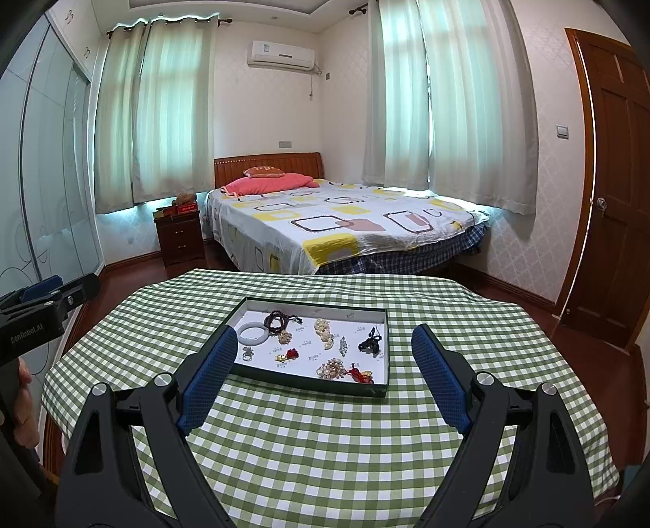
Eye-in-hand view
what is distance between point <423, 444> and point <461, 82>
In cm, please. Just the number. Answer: 204.0
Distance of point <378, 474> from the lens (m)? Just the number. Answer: 0.222
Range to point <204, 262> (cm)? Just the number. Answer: 215.8
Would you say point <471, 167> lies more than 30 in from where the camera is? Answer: yes
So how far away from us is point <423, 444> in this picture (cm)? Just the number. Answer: 25.5
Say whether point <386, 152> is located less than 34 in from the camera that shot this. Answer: no
